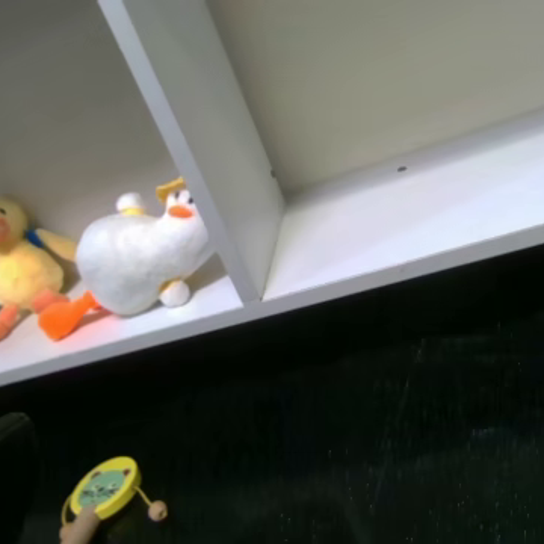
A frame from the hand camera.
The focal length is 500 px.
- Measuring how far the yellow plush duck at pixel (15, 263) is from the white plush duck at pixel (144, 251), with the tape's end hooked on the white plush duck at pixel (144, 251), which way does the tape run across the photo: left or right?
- Left.
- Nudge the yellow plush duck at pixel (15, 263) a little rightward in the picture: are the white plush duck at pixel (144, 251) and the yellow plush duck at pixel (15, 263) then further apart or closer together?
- Closer together.
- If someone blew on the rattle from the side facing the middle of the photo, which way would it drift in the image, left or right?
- Left.
